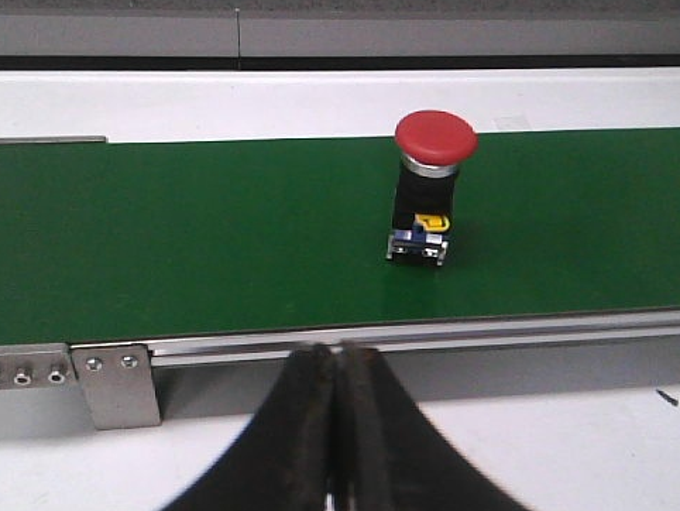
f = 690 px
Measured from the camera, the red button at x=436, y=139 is 321 mm away.
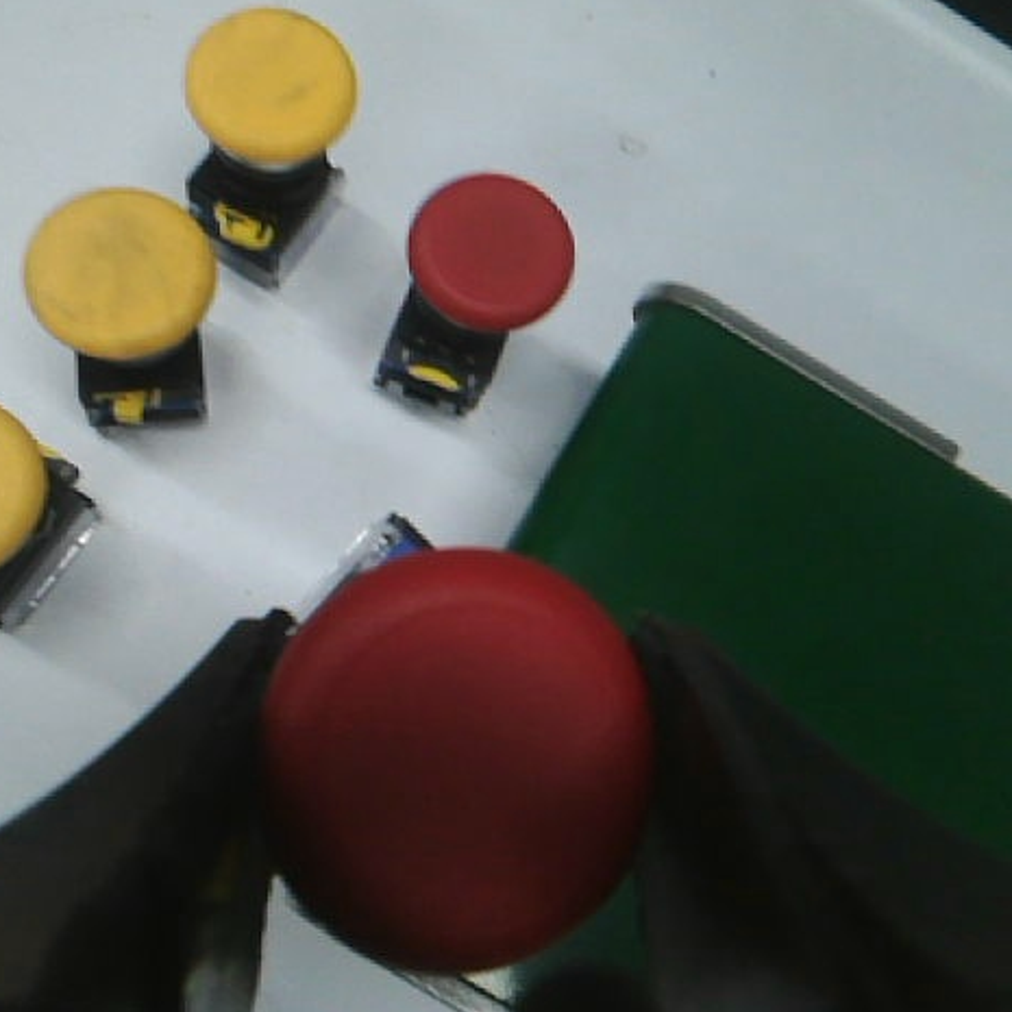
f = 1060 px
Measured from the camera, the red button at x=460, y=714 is 101 mm away.
